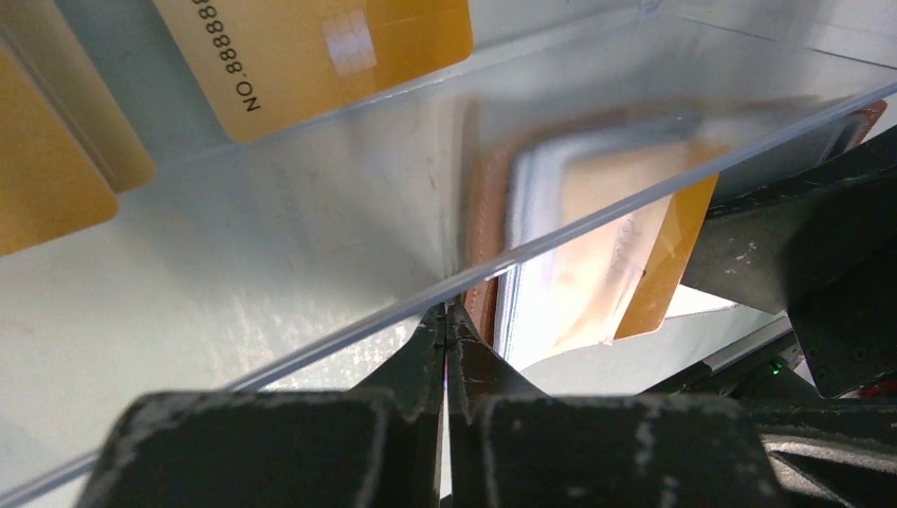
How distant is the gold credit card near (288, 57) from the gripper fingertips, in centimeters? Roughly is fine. roughly 9cm
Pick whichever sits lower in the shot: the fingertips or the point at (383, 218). the fingertips
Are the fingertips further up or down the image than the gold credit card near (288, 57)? down
